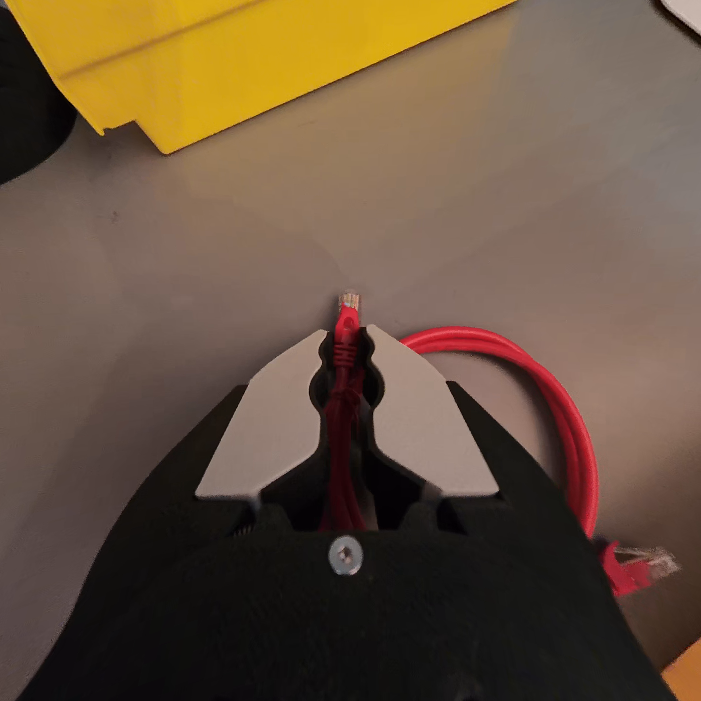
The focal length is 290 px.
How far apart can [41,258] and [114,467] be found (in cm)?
12.0

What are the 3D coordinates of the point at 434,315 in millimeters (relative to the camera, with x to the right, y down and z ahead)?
(43, -18, 153)

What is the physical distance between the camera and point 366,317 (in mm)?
152

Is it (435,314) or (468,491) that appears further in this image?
(435,314)

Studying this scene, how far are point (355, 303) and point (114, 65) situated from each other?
5.66 inches

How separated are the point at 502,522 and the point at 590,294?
0.152 m

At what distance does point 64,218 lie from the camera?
0.163 m

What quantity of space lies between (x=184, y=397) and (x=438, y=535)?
131mm

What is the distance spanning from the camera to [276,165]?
173mm

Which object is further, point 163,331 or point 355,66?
point 355,66

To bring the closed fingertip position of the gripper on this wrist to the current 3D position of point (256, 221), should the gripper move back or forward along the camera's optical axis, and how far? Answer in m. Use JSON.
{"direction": "forward", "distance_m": 0.019}

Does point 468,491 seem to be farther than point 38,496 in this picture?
No

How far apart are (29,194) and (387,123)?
0.692 feet

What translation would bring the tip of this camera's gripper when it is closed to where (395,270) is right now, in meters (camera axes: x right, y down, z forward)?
(0.026, -0.036, 0.013)

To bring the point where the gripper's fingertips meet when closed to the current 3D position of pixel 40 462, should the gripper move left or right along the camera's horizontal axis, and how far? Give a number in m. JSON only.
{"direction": "left", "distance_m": 0.140}

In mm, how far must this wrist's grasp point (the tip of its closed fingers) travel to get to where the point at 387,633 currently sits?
114

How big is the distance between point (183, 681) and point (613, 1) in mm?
390

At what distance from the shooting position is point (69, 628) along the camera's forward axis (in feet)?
0.149

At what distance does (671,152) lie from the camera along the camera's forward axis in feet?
0.580

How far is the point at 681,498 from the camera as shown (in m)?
0.133

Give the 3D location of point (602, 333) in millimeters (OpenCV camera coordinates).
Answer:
(130, -9, 151)

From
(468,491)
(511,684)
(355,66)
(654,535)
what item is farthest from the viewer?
(355,66)

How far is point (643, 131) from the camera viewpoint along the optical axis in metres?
0.180

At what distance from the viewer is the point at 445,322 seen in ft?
0.498

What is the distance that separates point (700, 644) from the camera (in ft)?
0.382

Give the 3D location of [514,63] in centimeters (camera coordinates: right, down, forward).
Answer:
(10.7, -18.7, 19.2)

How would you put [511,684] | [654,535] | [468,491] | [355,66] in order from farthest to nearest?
1. [355,66]
2. [654,535]
3. [468,491]
4. [511,684]
